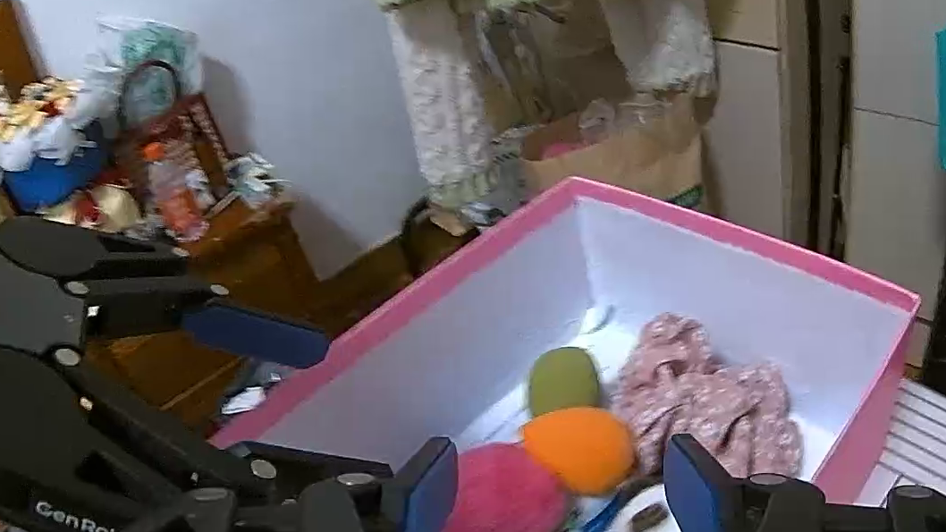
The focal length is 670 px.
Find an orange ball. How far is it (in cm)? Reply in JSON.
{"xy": [585, 447], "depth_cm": 27.8}
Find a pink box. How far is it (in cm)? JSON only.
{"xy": [445, 354], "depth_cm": 33.5}
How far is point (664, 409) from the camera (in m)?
0.292
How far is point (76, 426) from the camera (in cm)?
12.3
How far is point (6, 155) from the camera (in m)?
0.743
